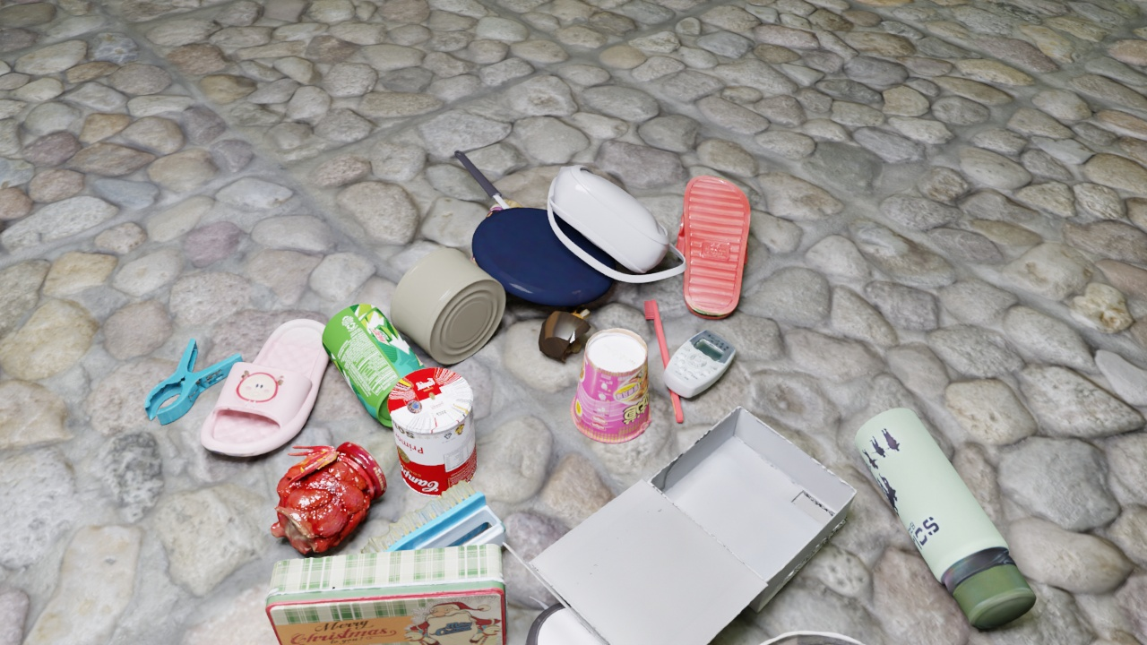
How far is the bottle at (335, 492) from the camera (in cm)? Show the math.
Edge pixels: (276, 487), (386, 487)
Physical span: about 11.2 cm
Span in the image = 386 - 276 = 110 px
Focal length: about 820 px
Depth = focal length * physical span / span in the image = 820 * 11.2 / 110 = 83.5 cm
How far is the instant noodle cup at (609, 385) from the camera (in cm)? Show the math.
Edge pixels: (610, 328), (609, 443)
Physical span: about 13.4 cm
Span in the image = sqrt((610 - 609)^2 + (443 - 328)^2) = 115 px
Depth = focal length * physical span / span in the image = 820 * 13.4 / 115 = 95.5 cm
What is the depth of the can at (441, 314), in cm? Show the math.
Edge pixels: (406, 271), (487, 342)
Physical span: about 13.4 cm
Span in the image = sqrt((487 - 406)^2 + (342 - 271)^2) = 108 px
Depth = focal length * physical span / span in the image = 820 * 13.4 / 108 = 101.7 cm
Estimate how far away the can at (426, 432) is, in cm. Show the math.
Edge pixels: (431, 367), (431, 496)
Physical span: about 13.8 cm
Span in the image = 496 - 367 = 129 px
Depth = focal length * physical span / span in the image = 820 * 13.8 / 129 = 87.7 cm
